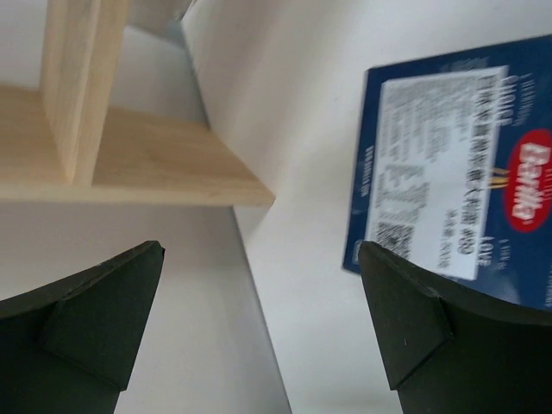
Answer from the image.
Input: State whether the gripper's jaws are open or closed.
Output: open
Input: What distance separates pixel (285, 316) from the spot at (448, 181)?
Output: 25.2 cm.
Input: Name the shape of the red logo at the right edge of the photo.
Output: oval
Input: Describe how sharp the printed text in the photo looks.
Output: blurry, mostly unreadable
